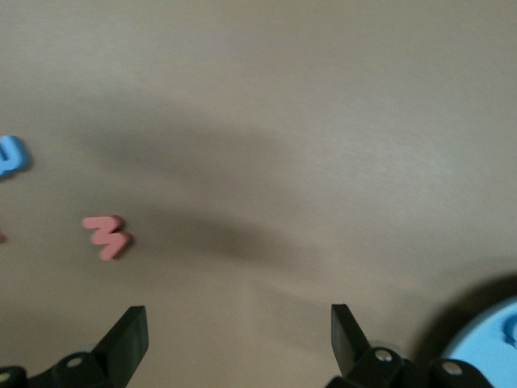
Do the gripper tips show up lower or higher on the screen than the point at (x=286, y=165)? The gripper tips are lower in the camera image.
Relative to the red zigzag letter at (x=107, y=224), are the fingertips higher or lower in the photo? The fingertips are lower in the photo.
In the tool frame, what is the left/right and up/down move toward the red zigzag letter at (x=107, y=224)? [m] It's 0.103 meters left and 0.030 meters up in the gripper's frame.
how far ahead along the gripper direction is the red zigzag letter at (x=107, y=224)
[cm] About 7.3 centimeters, forward only.
